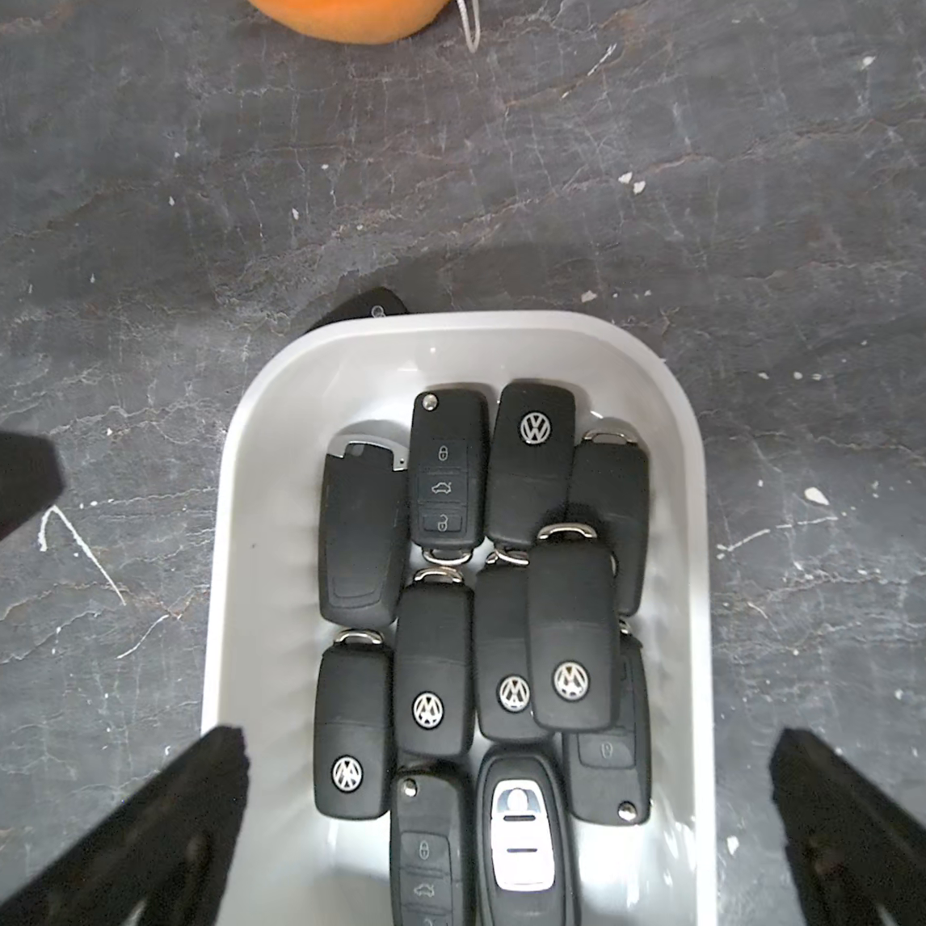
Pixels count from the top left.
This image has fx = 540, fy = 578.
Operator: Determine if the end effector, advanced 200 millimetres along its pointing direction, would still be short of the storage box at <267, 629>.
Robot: No
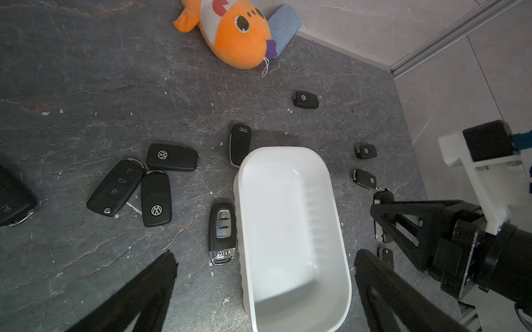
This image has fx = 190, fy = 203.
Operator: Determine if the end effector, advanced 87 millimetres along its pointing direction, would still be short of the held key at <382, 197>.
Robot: Yes
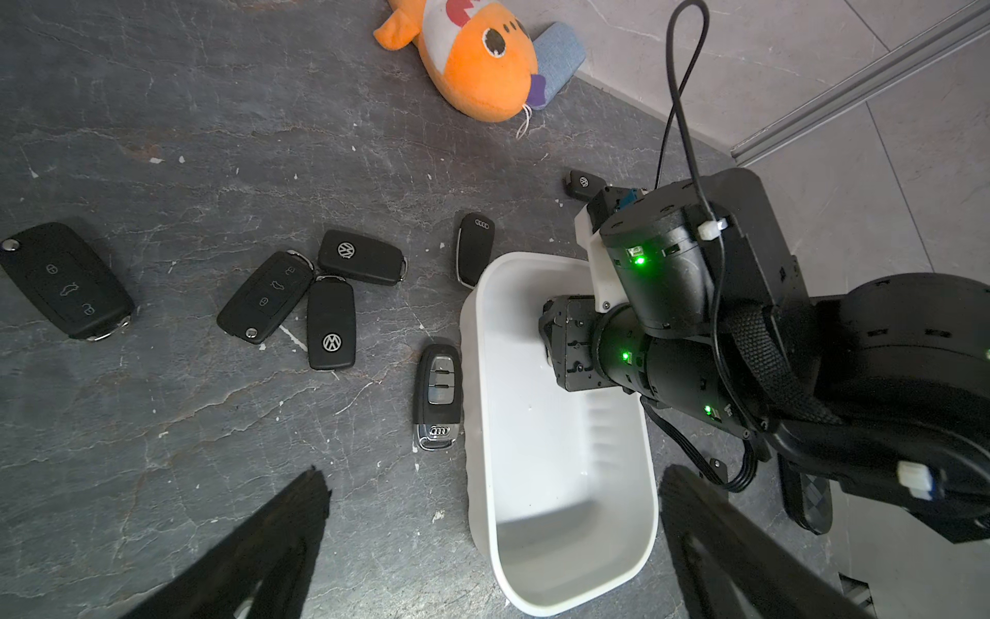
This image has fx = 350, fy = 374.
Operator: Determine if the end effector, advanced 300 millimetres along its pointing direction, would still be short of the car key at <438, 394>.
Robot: No
